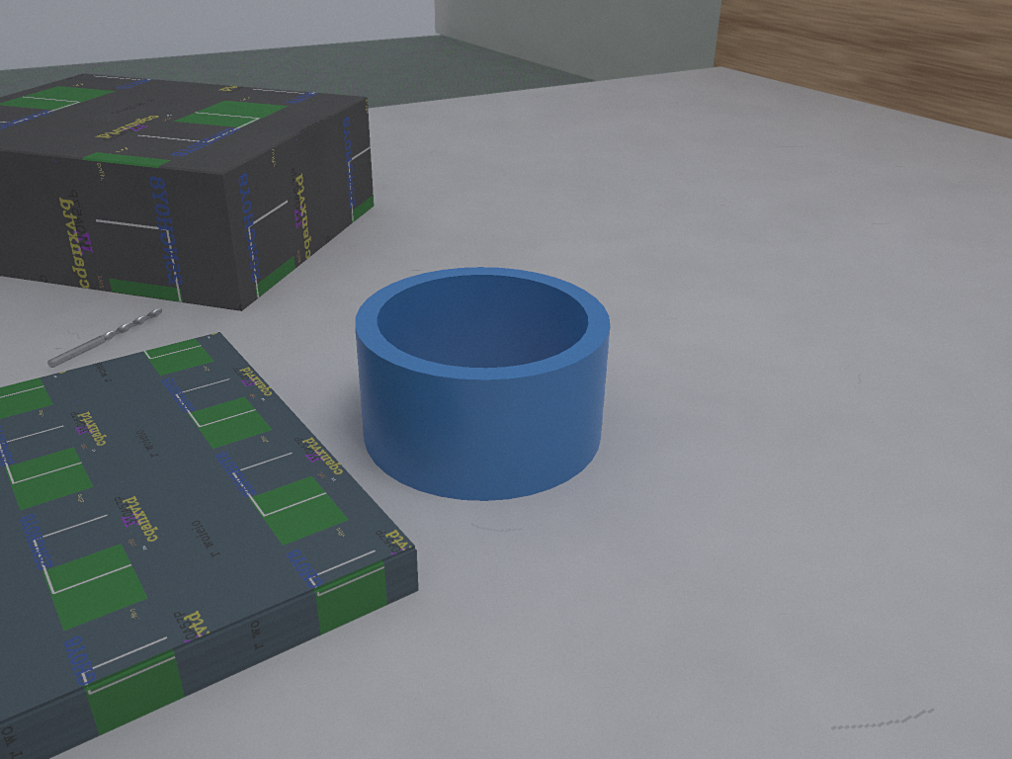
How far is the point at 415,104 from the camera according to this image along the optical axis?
81.0 cm

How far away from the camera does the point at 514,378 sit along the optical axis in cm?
28.2

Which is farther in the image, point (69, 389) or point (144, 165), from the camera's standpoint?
point (144, 165)

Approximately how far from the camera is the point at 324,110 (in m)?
0.500

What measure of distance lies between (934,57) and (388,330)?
25.97 inches

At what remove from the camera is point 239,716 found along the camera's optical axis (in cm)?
22.7

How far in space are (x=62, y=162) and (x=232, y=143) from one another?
0.254 ft

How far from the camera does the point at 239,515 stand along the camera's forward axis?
0.885 feet

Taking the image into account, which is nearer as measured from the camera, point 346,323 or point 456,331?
point 456,331

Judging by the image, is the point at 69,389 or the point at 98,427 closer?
the point at 98,427

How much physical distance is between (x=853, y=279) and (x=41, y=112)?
0.450 m

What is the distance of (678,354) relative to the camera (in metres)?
0.400

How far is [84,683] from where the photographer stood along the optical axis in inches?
8.42

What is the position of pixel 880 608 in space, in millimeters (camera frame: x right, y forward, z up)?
(111, 264, -68)

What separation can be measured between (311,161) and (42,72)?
170.19 inches

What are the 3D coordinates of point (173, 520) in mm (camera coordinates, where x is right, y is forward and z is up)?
(-100, 267, -42)

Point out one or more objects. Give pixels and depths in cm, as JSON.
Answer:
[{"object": "box", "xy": [176, 185], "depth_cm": 40.6}]

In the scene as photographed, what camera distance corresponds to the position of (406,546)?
0.849 feet
